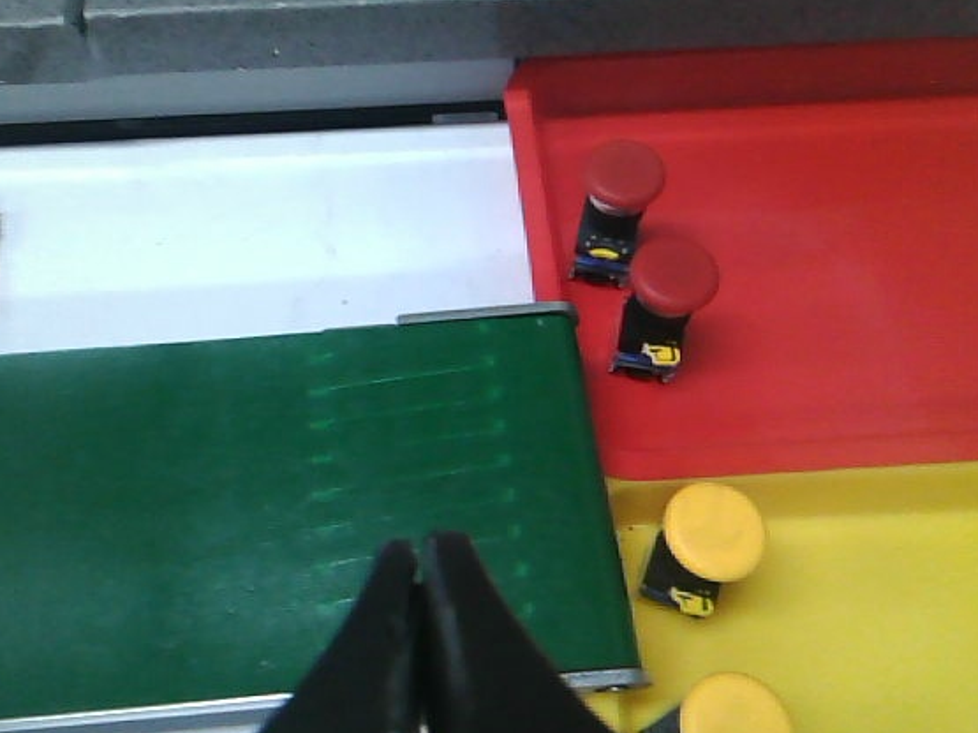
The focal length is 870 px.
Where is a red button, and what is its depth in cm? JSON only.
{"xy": [624, 168], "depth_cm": 40.0}
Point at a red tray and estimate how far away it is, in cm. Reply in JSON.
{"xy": [829, 164], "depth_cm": 49.4}
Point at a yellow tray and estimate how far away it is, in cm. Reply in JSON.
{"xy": [859, 617], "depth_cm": 38.1}
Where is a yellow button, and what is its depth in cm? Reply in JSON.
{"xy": [733, 719], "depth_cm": 29.5}
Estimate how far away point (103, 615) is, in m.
0.322
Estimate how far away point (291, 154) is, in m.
0.502
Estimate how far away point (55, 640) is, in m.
0.318
